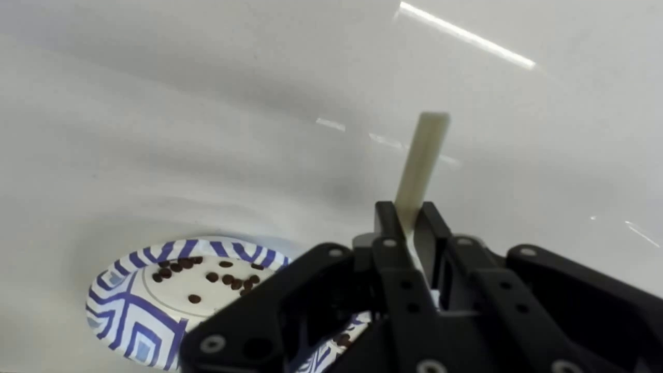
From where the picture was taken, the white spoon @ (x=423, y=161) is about 0.15 metres away.
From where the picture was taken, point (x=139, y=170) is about 0.22 metres away.
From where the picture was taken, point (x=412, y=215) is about 0.16 metres away.
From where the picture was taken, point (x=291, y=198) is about 0.24 metres away.
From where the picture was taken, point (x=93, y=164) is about 0.21 metres away.
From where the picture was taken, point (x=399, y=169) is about 0.24 metres away.
